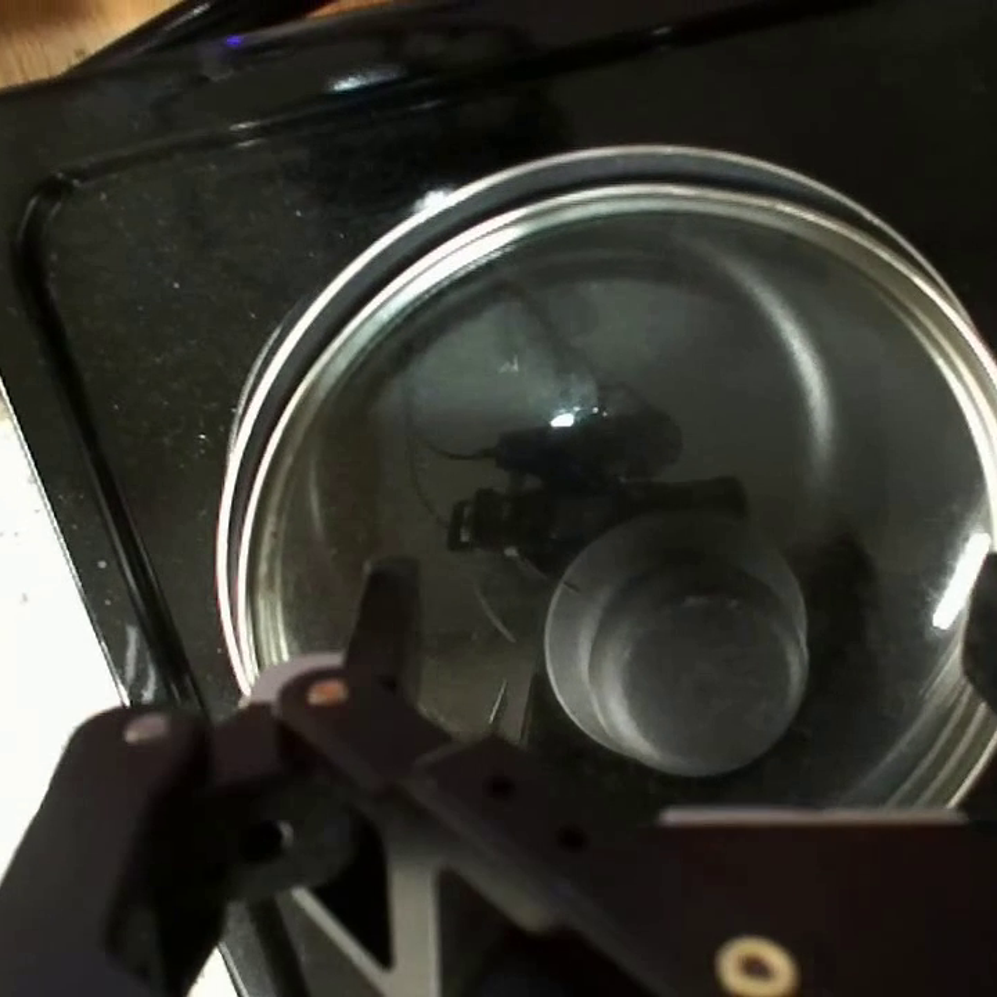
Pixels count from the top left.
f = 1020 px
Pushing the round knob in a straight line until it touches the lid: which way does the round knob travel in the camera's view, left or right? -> right
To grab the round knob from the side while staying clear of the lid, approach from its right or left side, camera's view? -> left
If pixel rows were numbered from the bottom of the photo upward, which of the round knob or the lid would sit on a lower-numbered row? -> the round knob
